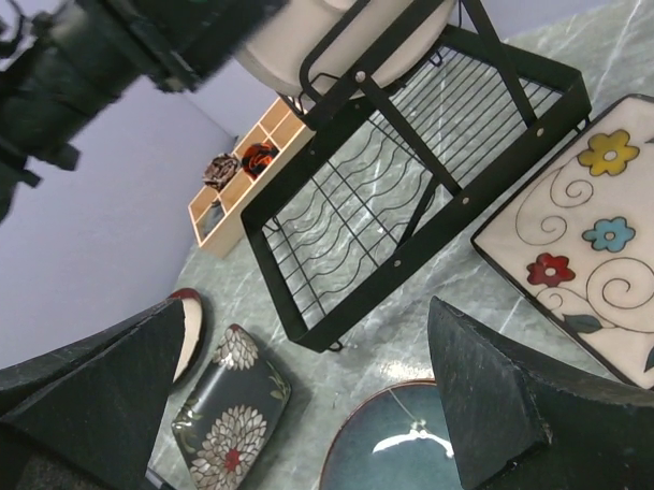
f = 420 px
Compared with the glazed round teal plate seen at x=390, y=464, the flower-painted cream square plate seen at x=571, y=239 sits to the right in the photo.
the on-screen vertical direction for getting the glazed round teal plate seen at x=390, y=464 to the flower-painted cream square plate seen at x=571, y=239 is up
